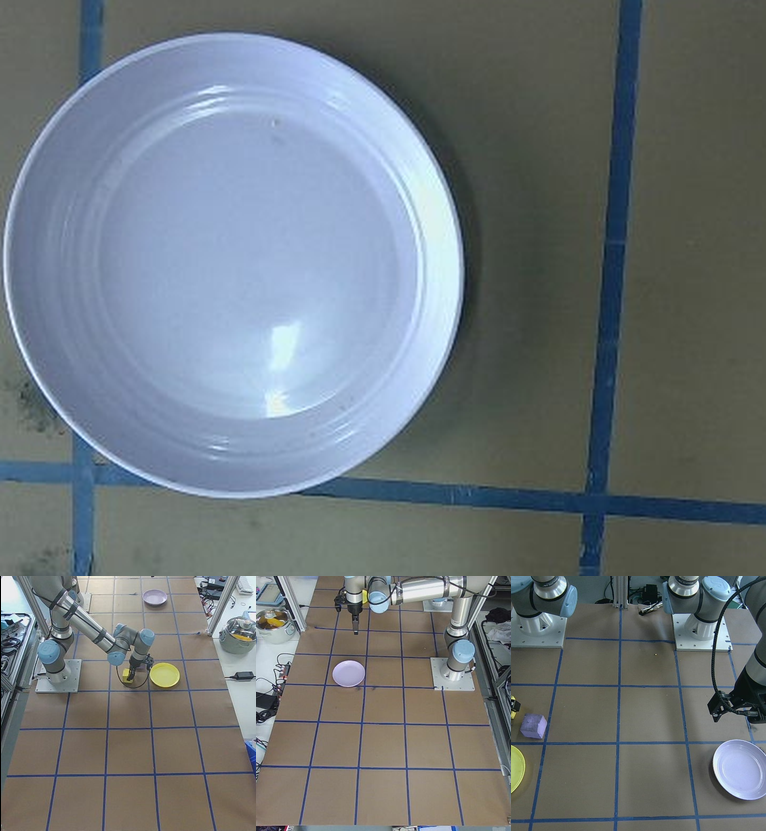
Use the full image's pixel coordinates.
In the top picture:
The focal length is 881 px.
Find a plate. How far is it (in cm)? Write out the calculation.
Pixel: (235, 265)
Edge pixels: (232, 33), (232, 496)
Size in the image = 496 - 33 = 463 px
Physical size ~ 20.1 cm
Depth = focal length * physical size / size in the image = 881 * 20.1 / 463 = 38.2 cm
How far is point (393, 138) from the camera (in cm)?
38.7
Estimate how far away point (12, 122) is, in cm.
40.5
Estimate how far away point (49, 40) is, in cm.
40.1
